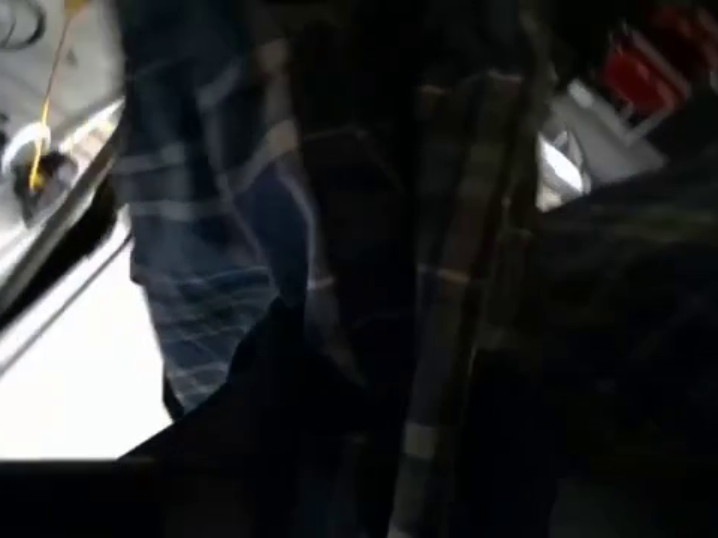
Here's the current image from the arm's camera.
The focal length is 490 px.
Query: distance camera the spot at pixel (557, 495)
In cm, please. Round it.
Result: About 6 cm
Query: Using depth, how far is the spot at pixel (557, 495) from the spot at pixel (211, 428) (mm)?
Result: About 44 mm
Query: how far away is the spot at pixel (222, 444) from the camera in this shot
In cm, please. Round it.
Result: About 6 cm
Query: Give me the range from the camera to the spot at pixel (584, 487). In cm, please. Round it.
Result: About 6 cm
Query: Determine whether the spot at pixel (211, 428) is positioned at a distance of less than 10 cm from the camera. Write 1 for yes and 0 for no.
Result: 1
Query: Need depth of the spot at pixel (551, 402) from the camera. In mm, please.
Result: About 74 mm
